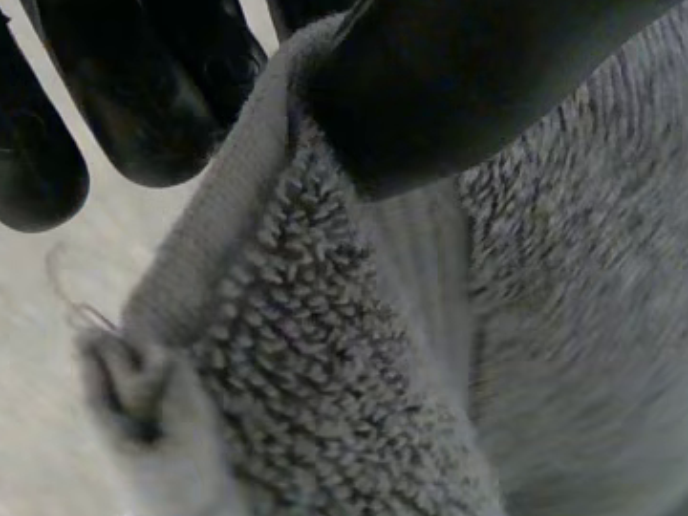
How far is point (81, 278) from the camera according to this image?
24.17 inches

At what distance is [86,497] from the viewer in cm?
60.6

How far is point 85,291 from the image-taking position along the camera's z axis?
615 mm

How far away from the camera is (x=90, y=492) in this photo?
0.607m

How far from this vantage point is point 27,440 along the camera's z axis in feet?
1.920

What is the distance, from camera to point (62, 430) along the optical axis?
0.599 metres

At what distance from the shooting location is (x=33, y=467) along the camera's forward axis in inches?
23.07

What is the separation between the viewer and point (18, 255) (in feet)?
1.931

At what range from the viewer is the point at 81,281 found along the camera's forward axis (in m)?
0.614
